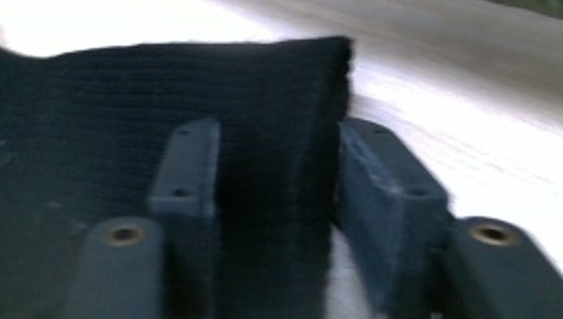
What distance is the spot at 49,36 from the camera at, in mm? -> 151 mm
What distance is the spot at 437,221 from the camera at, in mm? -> 70 mm
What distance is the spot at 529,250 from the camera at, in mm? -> 68 mm
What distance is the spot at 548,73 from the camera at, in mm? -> 114 mm
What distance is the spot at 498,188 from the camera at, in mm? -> 108 mm
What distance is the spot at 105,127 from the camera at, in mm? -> 112 mm
